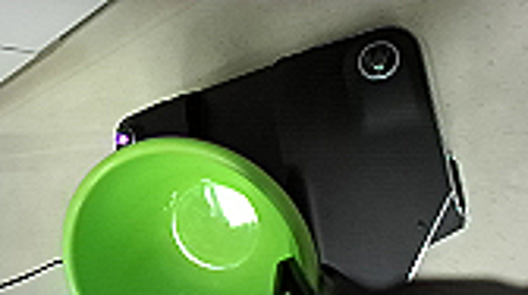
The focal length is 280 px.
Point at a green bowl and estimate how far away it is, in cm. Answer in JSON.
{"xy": [183, 224], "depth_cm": 18.1}
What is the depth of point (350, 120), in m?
0.419
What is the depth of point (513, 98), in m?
0.560
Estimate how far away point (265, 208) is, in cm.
16.6
